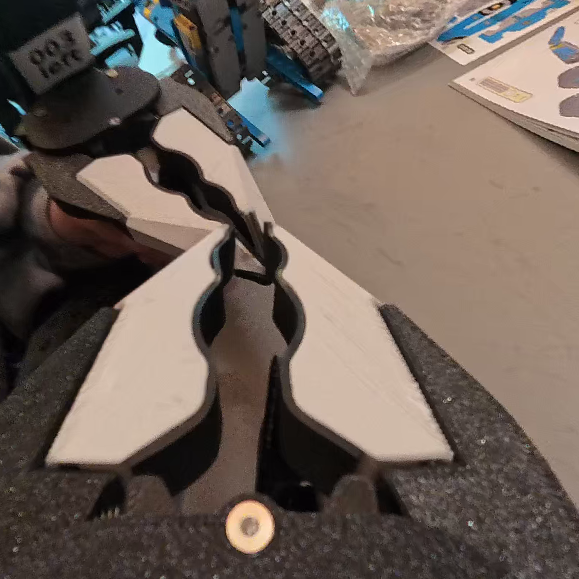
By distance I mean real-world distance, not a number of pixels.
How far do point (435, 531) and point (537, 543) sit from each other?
0.049ft

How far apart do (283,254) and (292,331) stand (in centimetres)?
2.5

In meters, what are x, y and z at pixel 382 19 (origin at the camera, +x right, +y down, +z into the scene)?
(0.075, -0.225, 0.331)

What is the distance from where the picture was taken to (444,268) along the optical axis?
0.217m

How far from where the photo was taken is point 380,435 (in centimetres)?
7.0

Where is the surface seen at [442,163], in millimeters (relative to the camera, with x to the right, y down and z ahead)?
(96, -81, 262)

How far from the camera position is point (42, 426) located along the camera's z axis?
0.217ft

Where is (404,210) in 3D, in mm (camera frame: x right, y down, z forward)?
(69, -50, 252)

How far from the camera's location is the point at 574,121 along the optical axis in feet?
0.734

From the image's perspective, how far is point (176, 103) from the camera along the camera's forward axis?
198mm

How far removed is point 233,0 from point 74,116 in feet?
0.590

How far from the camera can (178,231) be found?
159mm

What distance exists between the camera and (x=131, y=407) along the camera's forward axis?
7.0 cm

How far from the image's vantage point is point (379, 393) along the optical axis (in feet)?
0.252

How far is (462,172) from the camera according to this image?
252 mm
